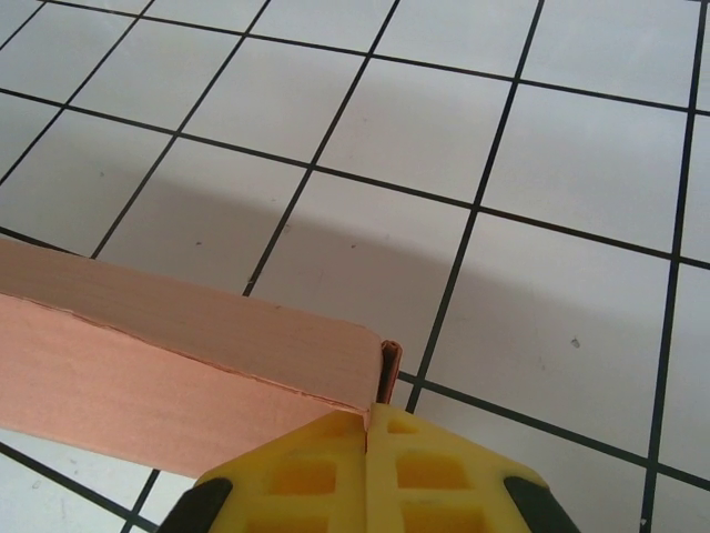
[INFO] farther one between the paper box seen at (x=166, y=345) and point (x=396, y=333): Point (x=396, y=333)
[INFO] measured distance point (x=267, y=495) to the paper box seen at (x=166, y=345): 43 millimetres
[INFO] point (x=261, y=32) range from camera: 325 millimetres
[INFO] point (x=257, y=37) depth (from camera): 323 millimetres
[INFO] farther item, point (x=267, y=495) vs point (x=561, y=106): Point (x=561, y=106)
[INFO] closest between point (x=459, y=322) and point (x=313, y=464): Point (x=313, y=464)
